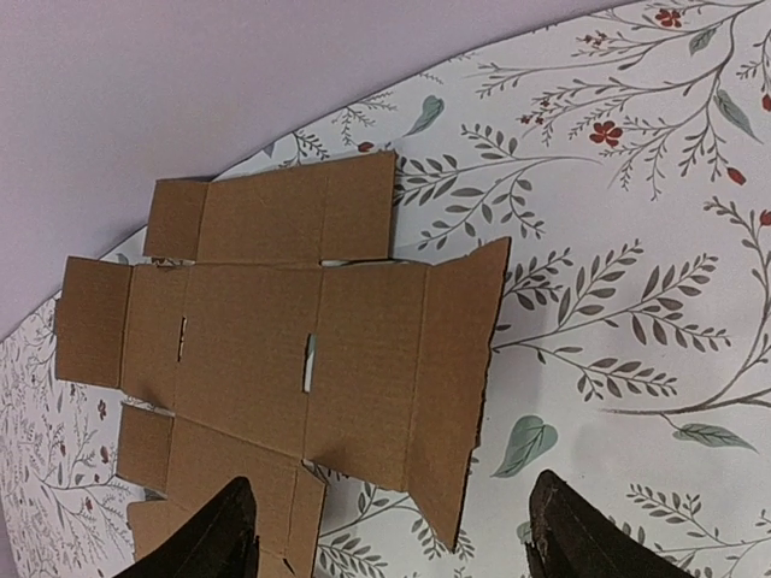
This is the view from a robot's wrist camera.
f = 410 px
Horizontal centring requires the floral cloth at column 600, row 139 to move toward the left.
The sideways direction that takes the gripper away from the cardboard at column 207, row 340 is right.
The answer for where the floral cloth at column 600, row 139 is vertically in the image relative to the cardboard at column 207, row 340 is up.
